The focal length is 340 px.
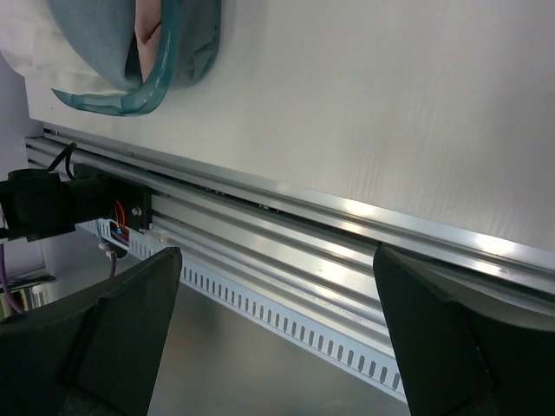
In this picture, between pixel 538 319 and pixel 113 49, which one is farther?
pixel 113 49

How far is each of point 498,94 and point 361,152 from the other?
104 millimetres

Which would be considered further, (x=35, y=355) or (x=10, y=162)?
(x=10, y=162)

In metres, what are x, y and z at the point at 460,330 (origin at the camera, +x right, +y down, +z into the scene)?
(0.043, 0.029, 0.081)

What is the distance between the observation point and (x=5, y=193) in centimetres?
39.0

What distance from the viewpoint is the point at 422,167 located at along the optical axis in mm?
261

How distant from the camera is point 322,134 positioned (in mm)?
304

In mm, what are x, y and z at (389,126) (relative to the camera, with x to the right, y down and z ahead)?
(86, -67, 269)

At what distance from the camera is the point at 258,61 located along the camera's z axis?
326mm

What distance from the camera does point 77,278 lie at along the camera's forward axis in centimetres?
66.9

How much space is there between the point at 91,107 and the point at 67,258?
43.7 centimetres

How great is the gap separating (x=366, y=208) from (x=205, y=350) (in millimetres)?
316

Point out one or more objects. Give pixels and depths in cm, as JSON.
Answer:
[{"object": "skirt", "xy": [98, 45], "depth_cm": 26.9}, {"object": "aluminium rail", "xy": [347, 235], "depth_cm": 32.0}, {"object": "basket", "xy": [171, 63], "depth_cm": 28.2}]

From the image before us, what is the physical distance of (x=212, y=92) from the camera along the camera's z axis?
0.37 metres

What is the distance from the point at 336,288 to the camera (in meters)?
0.33

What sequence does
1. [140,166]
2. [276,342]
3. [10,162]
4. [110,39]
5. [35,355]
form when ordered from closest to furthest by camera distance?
[35,355]
[110,39]
[276,342]
[140,166]
[10,162]

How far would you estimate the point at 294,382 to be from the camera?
385 mm

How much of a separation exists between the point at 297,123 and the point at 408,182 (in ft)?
0.37
